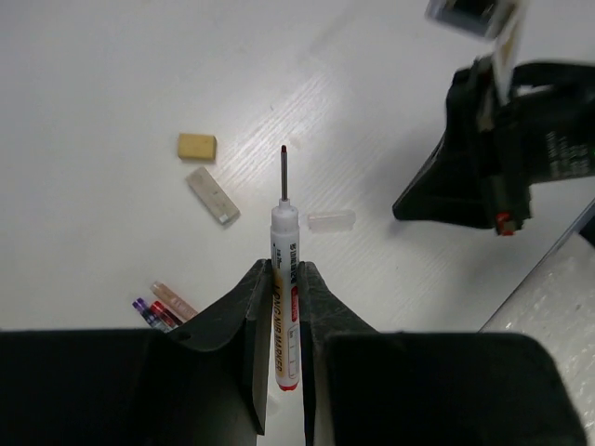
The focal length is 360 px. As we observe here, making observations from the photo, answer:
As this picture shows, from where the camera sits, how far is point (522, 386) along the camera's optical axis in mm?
31

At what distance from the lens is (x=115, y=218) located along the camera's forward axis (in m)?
0.334

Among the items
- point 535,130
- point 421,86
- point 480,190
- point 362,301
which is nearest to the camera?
point 535,130

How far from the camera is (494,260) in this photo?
0.340 metres

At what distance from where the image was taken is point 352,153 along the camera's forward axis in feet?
1.146

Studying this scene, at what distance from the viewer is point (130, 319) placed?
0.323 metres

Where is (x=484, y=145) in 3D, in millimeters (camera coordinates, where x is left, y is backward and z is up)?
(-109, -214, 49)

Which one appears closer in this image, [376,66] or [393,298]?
[393,298]

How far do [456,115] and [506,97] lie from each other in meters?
0.027

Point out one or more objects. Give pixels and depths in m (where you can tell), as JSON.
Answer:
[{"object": "white eraser", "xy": [212, 195], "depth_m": 0.329}, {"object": "clear cap", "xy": [330, 220]}, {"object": "white marker", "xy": [284, 269], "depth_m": 0.139}, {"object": "beige eraser", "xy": [197, 145], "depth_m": 0.333}]

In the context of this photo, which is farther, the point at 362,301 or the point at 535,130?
the point at 362,301

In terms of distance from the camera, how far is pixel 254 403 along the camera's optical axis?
3.38 inches

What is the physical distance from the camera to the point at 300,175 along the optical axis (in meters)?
0.345

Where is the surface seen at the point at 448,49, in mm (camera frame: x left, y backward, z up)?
(-151, -367, 182)

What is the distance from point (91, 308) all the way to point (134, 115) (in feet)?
0.601

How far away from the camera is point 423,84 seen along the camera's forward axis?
1.186ft

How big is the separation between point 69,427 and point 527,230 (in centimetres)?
39.5

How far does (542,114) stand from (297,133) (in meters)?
0.206
